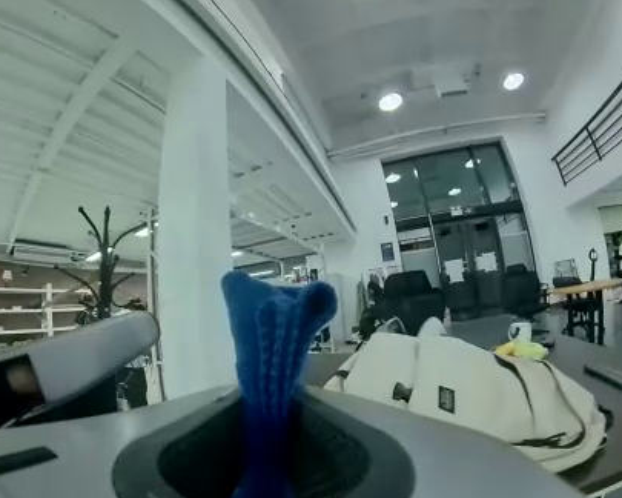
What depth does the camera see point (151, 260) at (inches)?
It's roughly 47.5 in from the lens.
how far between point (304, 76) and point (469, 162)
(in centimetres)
Approximately 463.2 cm.
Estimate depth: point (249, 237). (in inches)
72.3 in from the camera.
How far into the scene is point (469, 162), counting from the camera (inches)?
It's 221.2 in away.
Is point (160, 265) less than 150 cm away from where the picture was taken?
yep
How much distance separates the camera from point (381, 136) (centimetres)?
It's roughly 598.9 cm from the lens.
